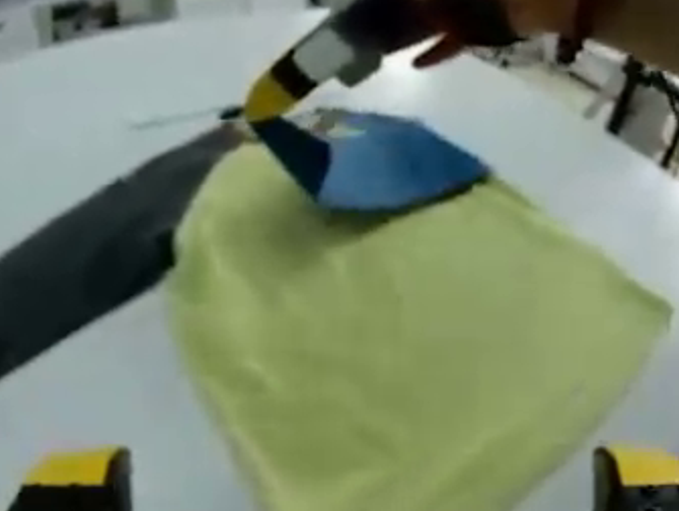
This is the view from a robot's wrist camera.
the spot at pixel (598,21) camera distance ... 5.8in
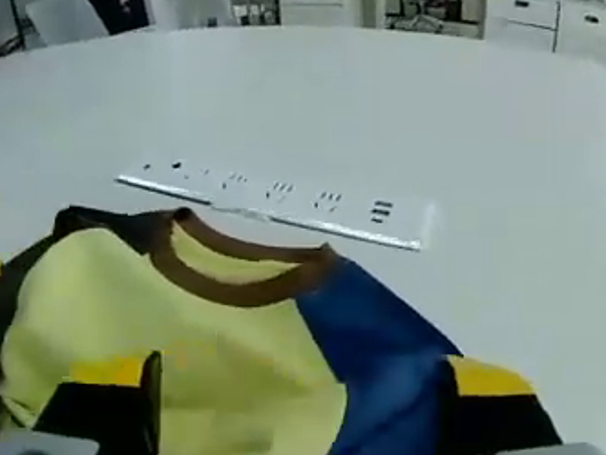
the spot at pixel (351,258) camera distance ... 10.1in
